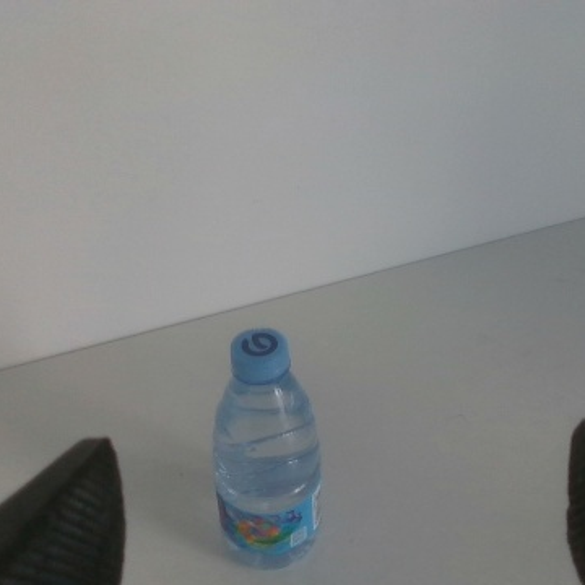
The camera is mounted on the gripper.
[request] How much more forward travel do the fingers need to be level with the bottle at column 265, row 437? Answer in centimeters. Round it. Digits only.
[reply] 25
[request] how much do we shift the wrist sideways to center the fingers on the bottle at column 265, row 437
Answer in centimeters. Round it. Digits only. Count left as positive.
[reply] +4
